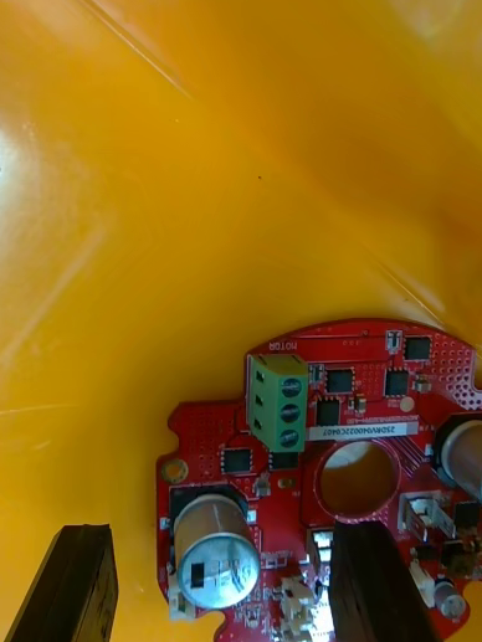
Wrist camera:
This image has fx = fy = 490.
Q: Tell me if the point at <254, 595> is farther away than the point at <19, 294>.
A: yes
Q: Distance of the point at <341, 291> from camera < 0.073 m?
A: no
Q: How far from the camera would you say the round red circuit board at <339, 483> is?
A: The camera's distance to the round red circuit board at <339, 483> comes out to 0.115 m.
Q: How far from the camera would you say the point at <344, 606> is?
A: Relative to the camera, the point at <344, 606> sits at a depth of 0.091 m.
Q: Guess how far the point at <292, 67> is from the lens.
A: The camera sees the point at <292, 67> at a depth of 0.088 m.
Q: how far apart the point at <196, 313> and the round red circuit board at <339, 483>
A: In the real scene, the point at <196, 313> and the round red circuit board at <339, 483> are separated by 0.053 m, point to point.
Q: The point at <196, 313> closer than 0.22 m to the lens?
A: yes
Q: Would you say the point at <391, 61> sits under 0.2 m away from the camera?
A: yes
